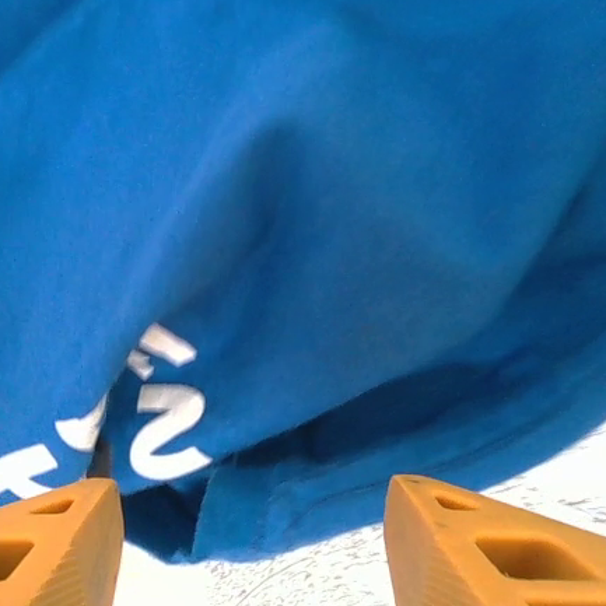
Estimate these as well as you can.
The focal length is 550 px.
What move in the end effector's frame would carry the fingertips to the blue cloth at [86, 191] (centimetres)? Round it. left 5 cm, up 3 cm and forward 9 cm
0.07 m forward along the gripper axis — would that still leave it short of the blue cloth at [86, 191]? yes
